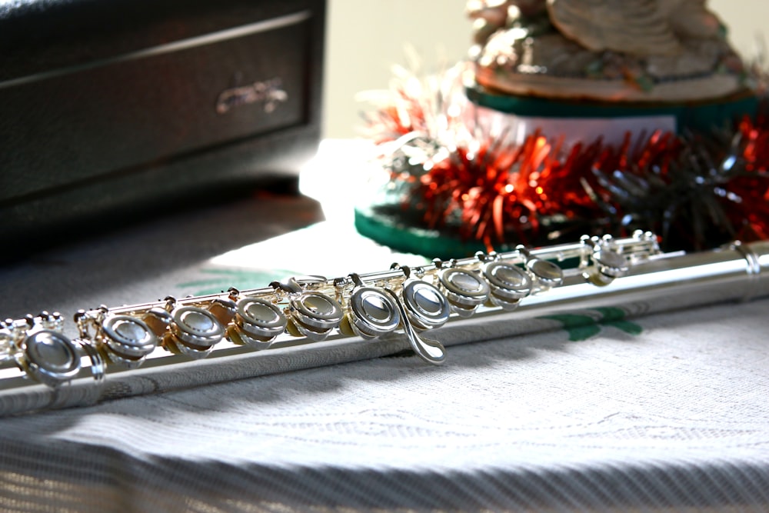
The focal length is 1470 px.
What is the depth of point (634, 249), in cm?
54.8
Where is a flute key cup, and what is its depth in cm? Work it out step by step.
Location: (371, 311)
Opposite edges: (350, 274), (387, 332)
Size in the image = sqrt((387 - 350)^2 + (332 - 274)^2) = 69 px
True size: about 2.2 cm
Depth = focal length * true size / size in the image = 1470 * 2.2 / 69 = 46.9 cm
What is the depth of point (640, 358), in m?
0.497
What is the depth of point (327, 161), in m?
0.765
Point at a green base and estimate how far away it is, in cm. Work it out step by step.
Location: (623, 110)
Opposite edges: (468, 96), (754, 112)
Size in the image = sqrt((754 - 468)^2 + (112 - 96)^2) = 286 px
True size: about 11.9 cm
Depth = focal length * true size / size in the image = 1470 * 11.9 / 286 = 61.2 cm
